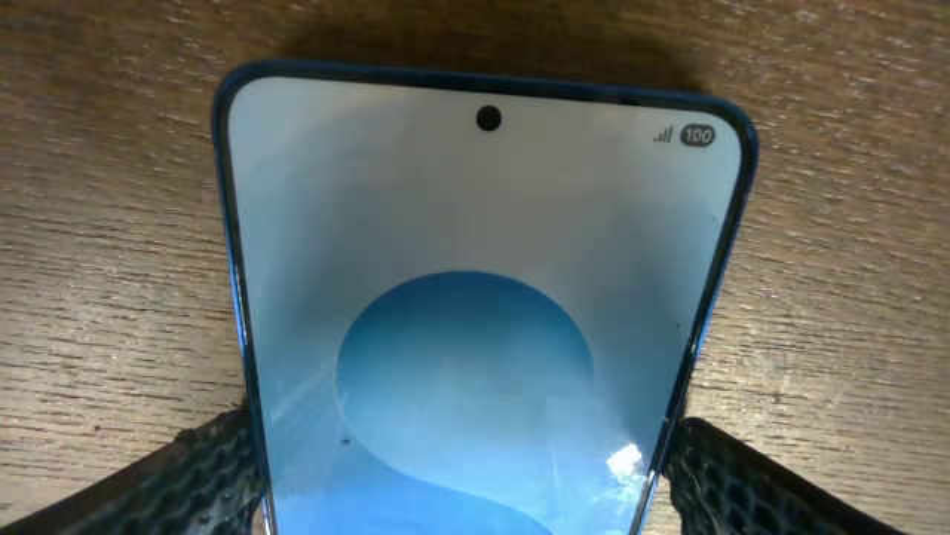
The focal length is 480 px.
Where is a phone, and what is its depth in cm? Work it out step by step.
Pixel: (483, 220)
Endpoints: (235, 297), (713, 297)
Span in the image = 713 - 235 = 478 px
Actual span ≈ 7.7 cm
Distance from the camera = focal length × actual span / span in the image = 480 × 7.7 / 478 = 7.7 cm
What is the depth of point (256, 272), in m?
0.08
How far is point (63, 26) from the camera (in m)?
0.07
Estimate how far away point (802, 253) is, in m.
0.09
